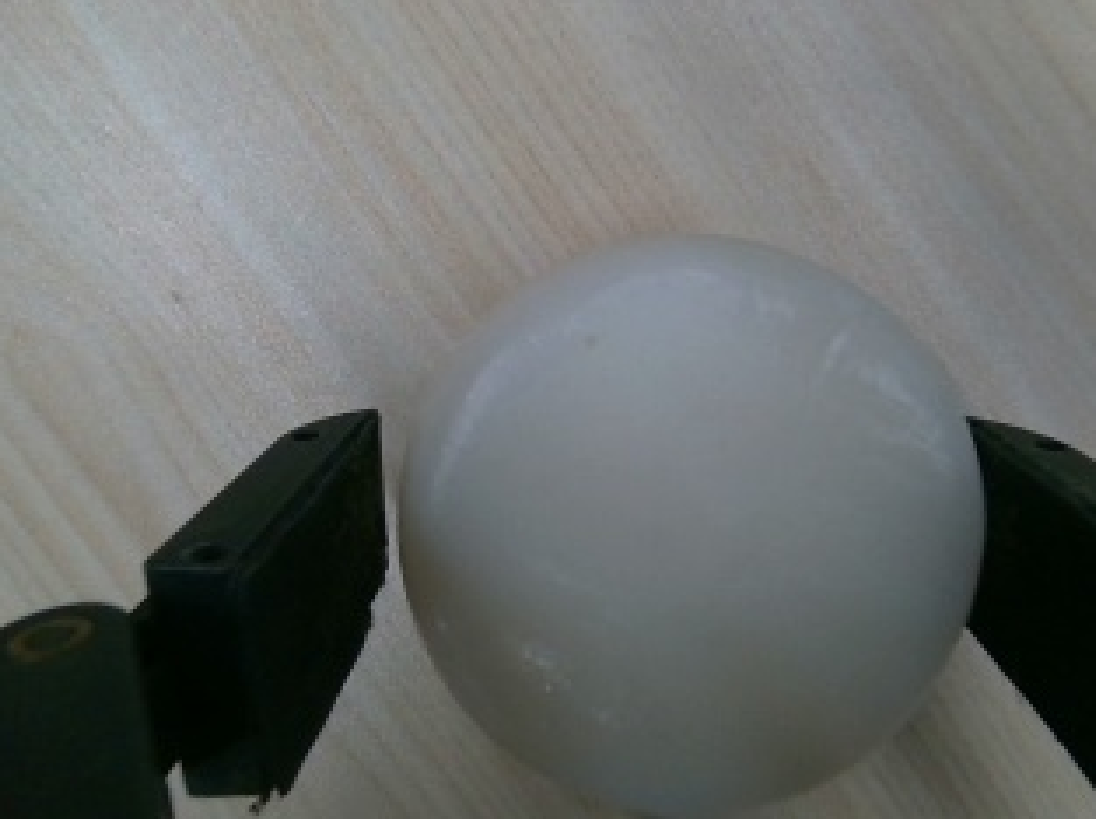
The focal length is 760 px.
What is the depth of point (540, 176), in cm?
10.9
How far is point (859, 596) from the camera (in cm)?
7.6
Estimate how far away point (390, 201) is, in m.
0.109
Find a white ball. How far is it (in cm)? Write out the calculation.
Location: (695, 512)
Opposite edges: (451, 360), (926, 688)
Size in the image = sqrt((926 - 451)^2 + (688 - 360)^2) = 577 px
Physical size: about 6.0 cm
Distance from the camera = focal length * physical size / size in the image = 760 * 6.0 / 577 = 7.9 cm
